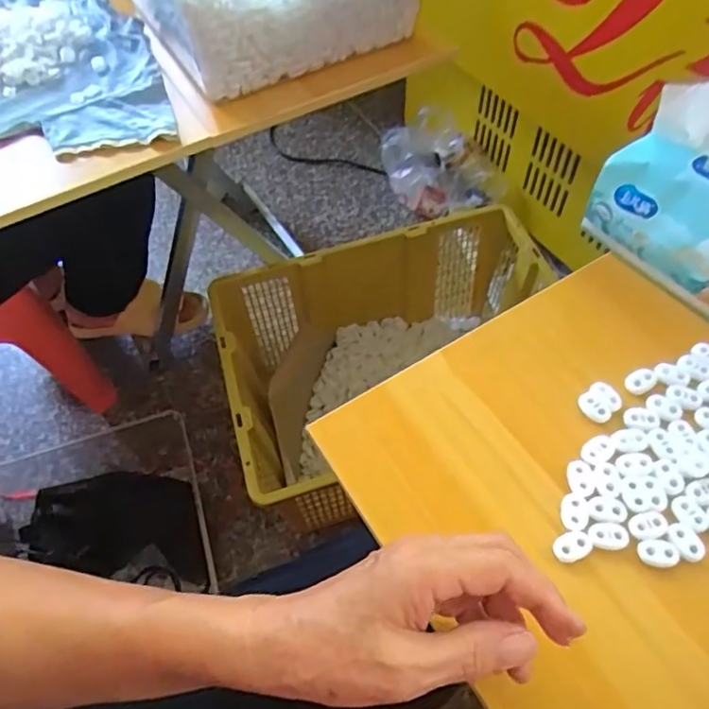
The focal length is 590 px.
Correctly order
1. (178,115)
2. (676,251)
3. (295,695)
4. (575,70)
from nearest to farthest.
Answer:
(295,695), (676,251), (178,115), (575,70)

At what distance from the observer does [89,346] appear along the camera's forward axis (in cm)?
103.0

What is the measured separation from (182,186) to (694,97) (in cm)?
59.4

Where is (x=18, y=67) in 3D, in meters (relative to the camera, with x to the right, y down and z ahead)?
(-0.352, -0.301, 0.618)

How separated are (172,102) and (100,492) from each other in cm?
60.7

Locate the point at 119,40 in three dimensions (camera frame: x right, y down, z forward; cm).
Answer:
(-25.5, -34.1, 63.9)

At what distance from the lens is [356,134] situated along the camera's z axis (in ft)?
4.433

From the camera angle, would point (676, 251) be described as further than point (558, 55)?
No

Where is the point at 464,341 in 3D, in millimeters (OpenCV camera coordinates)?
(80, -9, 428)

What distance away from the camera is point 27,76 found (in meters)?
0.615

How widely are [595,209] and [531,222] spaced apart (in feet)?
2.317

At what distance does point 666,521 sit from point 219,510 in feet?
2.324

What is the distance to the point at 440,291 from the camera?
1.013 metres

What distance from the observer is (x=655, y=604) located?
1.104ft

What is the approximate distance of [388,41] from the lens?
638 mm

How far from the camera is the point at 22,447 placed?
980 millimetres

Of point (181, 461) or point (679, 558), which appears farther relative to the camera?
point (181, 461)

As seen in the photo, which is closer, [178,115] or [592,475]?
[592,475]

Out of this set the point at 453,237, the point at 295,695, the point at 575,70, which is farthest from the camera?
the point at 453,237

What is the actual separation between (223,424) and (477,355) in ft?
2.120

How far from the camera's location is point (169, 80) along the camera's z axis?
2.056ft

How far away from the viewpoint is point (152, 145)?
1.832ft

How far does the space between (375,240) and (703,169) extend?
515mm
